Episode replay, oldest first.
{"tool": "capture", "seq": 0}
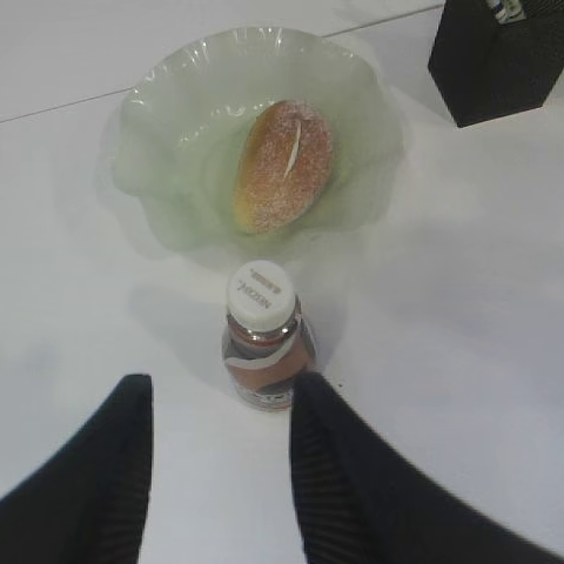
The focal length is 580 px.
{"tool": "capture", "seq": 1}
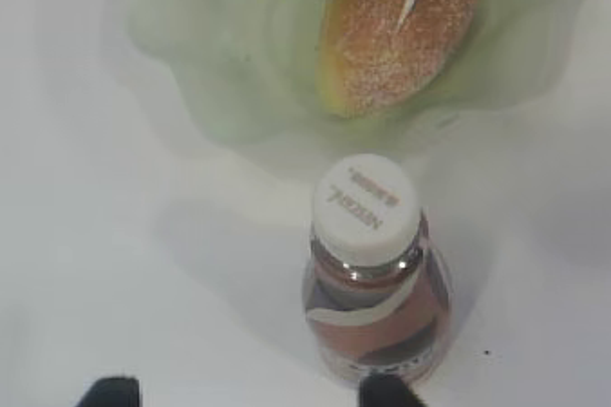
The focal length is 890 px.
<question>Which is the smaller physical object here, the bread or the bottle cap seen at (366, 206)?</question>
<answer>bottle cap</answer>
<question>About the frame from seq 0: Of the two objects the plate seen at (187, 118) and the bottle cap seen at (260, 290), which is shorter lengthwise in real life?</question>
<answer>bottle cap</answer>
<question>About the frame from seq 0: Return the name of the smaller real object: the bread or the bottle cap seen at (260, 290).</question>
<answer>bottle cap</answer>
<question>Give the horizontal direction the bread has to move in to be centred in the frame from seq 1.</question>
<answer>left</answer>
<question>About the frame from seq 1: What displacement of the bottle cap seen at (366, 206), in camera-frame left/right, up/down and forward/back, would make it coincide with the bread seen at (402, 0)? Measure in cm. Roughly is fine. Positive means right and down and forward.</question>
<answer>4, -9, 15</answer>
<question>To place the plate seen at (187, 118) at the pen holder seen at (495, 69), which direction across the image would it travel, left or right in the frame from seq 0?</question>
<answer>right</answer>
